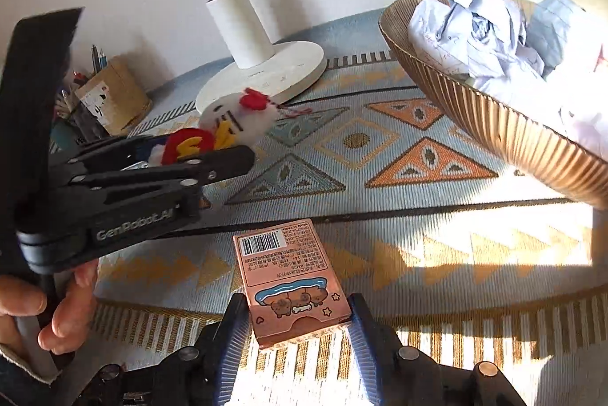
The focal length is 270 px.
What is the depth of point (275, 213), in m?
0.177
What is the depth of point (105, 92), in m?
0.310
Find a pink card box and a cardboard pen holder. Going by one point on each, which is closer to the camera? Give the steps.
Pink card box: pixel (286, 279), depth ≈ 11.6 cm
Cardboard pen holder: pixel (118, 93), depth ≈ 32.5 cm
Compare the depths: 11.6 < 32.5
Closer: pink card box
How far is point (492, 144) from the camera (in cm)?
10.1
